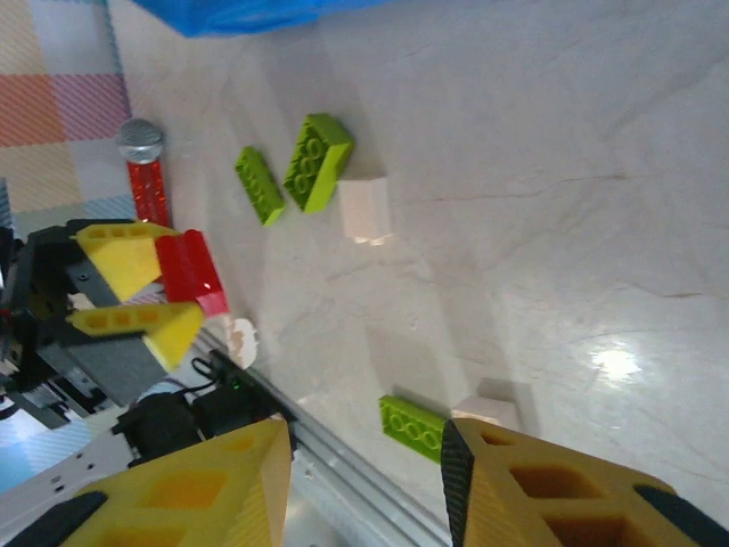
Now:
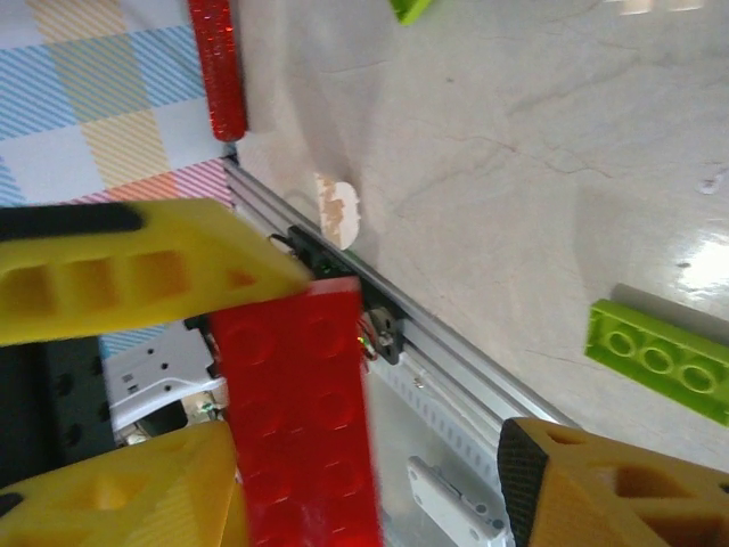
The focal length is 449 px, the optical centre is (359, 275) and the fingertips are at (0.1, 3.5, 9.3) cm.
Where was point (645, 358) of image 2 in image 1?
[409, 430]
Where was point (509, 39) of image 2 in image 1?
[320, 240]
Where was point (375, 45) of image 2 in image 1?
[256, 231]
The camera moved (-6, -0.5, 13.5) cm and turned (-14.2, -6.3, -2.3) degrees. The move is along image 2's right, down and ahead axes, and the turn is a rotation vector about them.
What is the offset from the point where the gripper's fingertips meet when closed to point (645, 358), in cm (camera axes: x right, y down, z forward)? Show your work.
Match in image 1: (409, 430)
Lens distortion: small
Without the rotation = (409, 430) rotated by (14.2, 6.3, 2.3) degrees = (452, 317)
Parallax in x = 452 - 645 = -193 px
Pixels from centre = 452 - 359 = 93 px
Depth = (focal length * move right - pixels from centre * move ahead) / parallax = (449 * (-6) - 93 * 13.5) / (-193) = (-2694 - 1255.5) / (-193) = -3949.5 / (-193) = 20.5 cm
Right of the camera = (x - centre x) * depth / focal length = (645 - 359) * 20.5 / 449 = 13.1 cm
Down from the camera = (y - centre y) * depth / focal length = (358 - 275) * 20.5 / 449 = 3.8 cm
From the fingertips = (right, down, depth) - fingertips = (13.1, 3.8, 20.5) - (0.1, 3.5, 9.3) = (13.0, 0.3, 11.2) cm
If I closed now, would that point be between the fingertips? no
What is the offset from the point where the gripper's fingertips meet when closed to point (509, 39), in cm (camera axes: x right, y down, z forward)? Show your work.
Match in image 1: (320, 240)
Lens distortion: small
Without the rotation = (320, 240) rotated by (14.2, 6.3, 2.3) degrees = (373, 123)
Parallax in x = 373 - 509 = -136 px
Pixels from centre = 373 - 359 = 14 px
Depth = (focal length * move right - pixels from centre * move ahead) / parallax = (449 * (-6) - 14 * 13.5) / (-136) = (-2694 - 189) / (-136) = -2883 / (-136) = 21.2 cm
Right of the camera ≈ 7.2 cm
Down from the camera ≈ -11.3 cm
From the fingertips = (right, down, depth) - fingertips = (7.2, -11.3, 21.2) - (0.1, 3.5, 9.3) = (7.1, -14.8, 11.9) cm
If I closed now, would that point be between the fingertips? no
